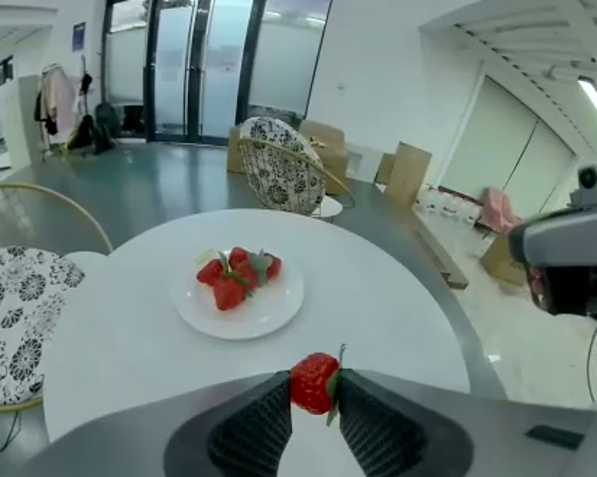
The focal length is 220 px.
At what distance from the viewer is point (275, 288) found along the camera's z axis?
257mm

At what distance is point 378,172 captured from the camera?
327.9cm

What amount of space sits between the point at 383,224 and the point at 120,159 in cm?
354.8

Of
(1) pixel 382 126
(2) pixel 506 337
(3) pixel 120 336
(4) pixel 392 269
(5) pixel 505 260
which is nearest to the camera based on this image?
(3) pixel 120 336

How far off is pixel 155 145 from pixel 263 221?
3969 millimetres

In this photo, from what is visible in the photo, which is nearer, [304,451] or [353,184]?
[304,451]

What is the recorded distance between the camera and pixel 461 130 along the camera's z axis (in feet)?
9.295

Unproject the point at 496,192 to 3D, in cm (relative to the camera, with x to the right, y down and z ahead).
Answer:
(381.2, -99.8, 332.1)

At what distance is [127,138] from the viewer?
10.491ft

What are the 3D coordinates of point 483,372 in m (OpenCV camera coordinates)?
(1.001, 0.703, 0.814)

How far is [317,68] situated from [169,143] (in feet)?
8.558

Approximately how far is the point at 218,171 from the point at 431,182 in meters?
3.337

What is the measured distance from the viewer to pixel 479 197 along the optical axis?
11.657 ft

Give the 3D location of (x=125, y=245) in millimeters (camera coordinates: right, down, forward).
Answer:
(-258, 4, 281)

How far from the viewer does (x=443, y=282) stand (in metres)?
1.452

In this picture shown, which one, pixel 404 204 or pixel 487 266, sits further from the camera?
pixel 404 204

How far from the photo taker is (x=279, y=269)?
0.918 feet

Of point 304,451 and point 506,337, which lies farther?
point 506,337

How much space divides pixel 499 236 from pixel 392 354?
10.803 feet

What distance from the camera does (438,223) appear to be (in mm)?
3170

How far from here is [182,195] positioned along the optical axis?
6.630 feet

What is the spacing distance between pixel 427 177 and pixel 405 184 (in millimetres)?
460

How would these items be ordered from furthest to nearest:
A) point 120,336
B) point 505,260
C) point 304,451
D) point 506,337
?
point 505,260
point 506,337
point 120,336
point 304,451
